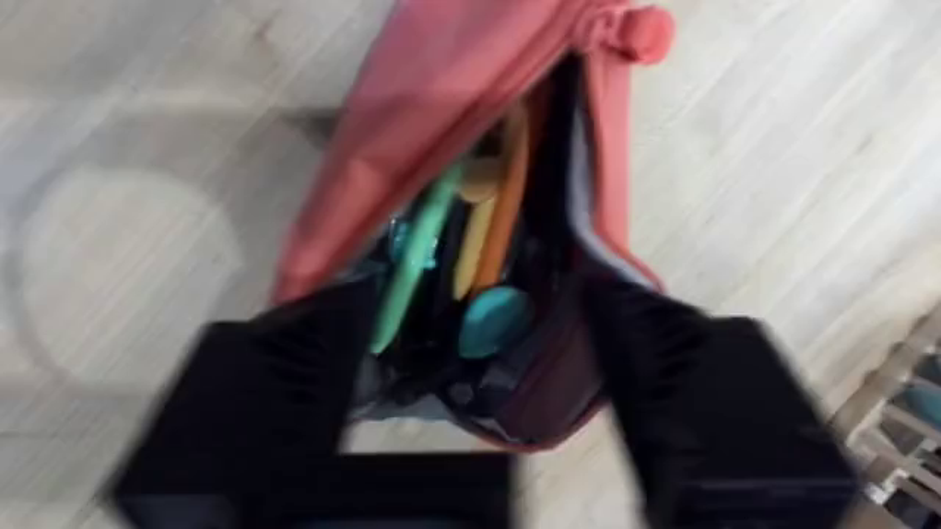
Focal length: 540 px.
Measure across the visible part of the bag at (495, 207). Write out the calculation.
Physical span ≈ 11.2 cm
Edge pixels: (321, 168), (626, 238)
Span in the image = √((626 − 321)² + (238 − 168)²) = 313 px
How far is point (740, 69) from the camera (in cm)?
27.5
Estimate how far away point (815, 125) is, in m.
0.297
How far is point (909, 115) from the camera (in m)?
0.312
